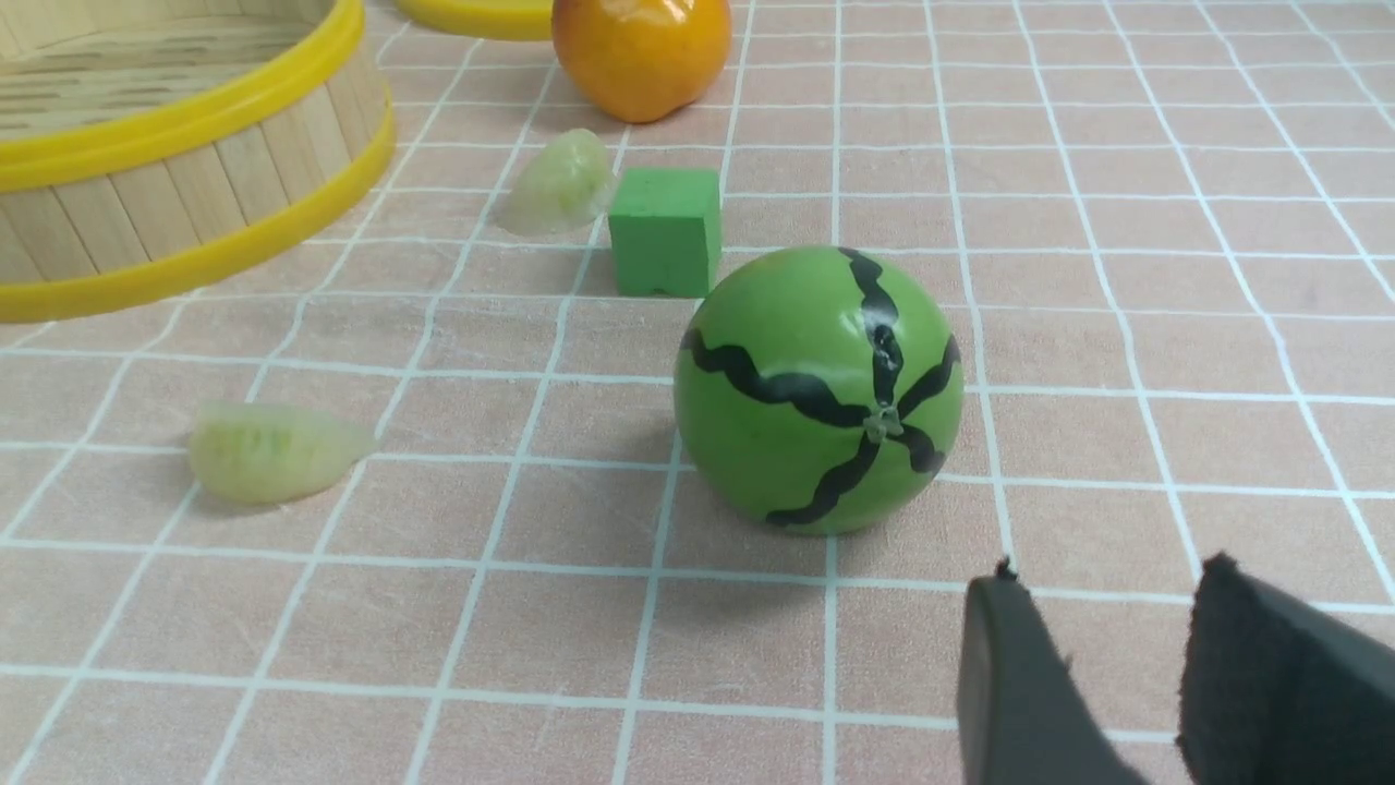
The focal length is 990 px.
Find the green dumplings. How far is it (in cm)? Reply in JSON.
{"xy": [274, 450], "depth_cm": 29.5}
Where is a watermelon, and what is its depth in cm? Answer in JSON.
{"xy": [817, 386], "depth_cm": 23.1}
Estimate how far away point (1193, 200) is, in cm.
38.9
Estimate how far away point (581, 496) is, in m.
0.300
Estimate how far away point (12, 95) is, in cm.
45.7
